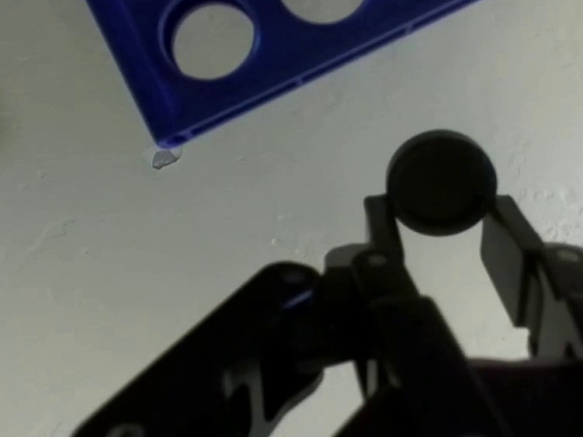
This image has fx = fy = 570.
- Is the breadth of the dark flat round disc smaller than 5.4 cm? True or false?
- true
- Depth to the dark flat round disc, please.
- approx. 16.9 cm
